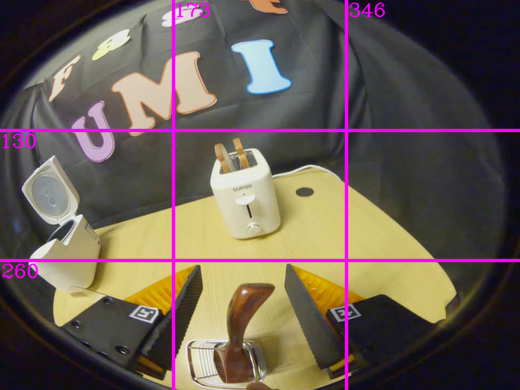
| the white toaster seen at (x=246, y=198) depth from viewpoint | 0.325 meters |
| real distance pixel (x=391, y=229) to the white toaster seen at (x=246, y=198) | 0.349 meters |
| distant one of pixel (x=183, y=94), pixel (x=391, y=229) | Pixel (x=183, y=94) |
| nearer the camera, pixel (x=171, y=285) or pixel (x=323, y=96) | Pixel (x=171, y=285) |
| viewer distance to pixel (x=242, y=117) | 0.576 meters |
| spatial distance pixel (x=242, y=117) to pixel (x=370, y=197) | 0.752 meters |
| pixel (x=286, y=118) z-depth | 0.584 meters |
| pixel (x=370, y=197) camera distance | 0.788 meters |
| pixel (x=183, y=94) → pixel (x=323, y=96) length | 0.535 meters |
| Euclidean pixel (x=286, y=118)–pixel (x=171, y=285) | 0.649 meters |
